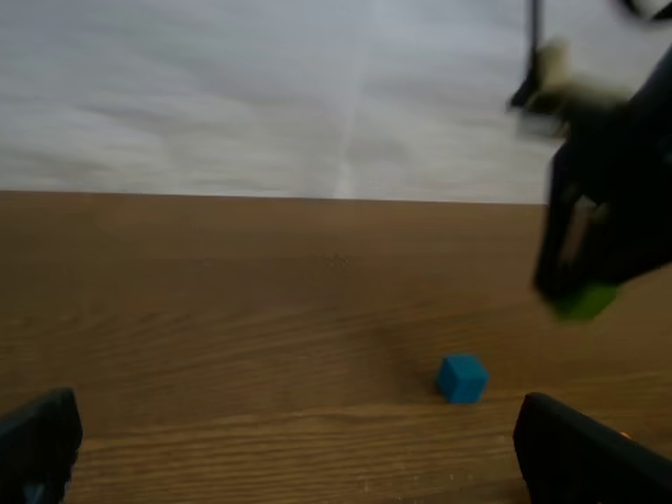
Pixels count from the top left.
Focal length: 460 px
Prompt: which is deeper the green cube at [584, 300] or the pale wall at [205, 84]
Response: pale wall

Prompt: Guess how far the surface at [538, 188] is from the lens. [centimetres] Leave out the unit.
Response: 80

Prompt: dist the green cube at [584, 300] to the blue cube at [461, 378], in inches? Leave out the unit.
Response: 5

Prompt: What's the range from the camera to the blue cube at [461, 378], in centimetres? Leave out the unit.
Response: 35

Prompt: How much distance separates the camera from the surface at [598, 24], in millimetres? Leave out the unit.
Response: 674

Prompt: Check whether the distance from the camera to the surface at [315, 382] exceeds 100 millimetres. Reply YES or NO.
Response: YES.

